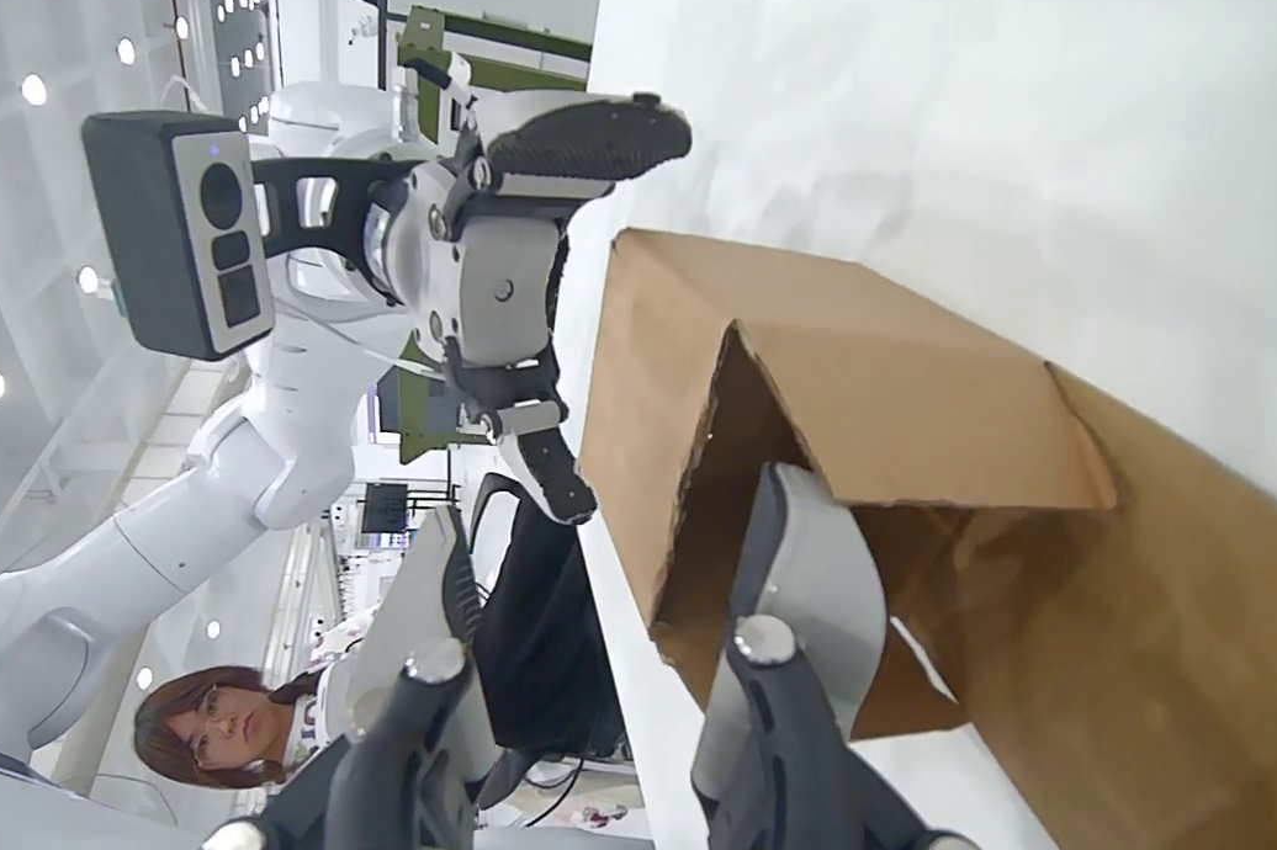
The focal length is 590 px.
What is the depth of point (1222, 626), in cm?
9.4
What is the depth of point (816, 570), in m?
0.093
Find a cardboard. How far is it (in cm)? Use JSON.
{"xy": [1195, 685], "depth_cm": 9.7}
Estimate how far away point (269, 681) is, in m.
1.053
